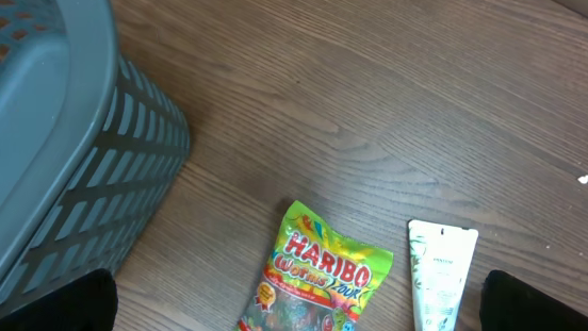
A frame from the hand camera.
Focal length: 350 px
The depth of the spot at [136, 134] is twenty-two centimetres.
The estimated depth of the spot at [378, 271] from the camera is thirty-nine centimetres.
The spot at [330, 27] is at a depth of forty-two centimetres.
